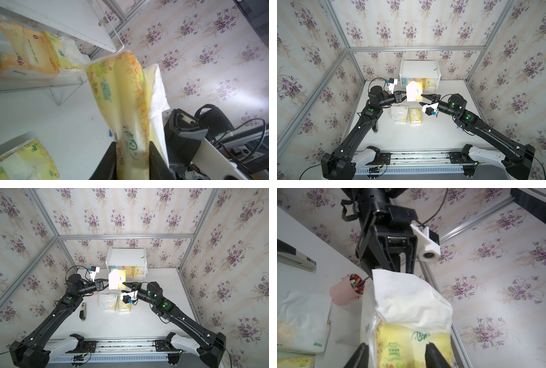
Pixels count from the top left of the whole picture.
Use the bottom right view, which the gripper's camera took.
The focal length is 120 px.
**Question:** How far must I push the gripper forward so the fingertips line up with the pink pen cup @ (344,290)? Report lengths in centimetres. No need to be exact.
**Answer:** 36 centimeters

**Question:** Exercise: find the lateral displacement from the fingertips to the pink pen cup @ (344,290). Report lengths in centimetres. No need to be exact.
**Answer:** 21 centimeters to the left

